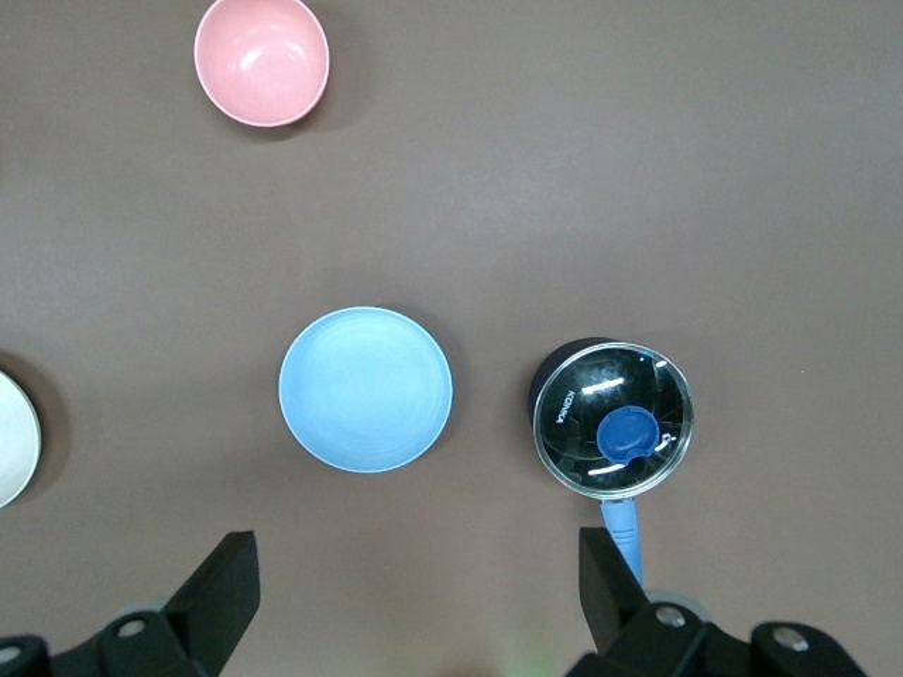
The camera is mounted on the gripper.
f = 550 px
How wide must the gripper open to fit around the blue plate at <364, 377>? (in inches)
7.8

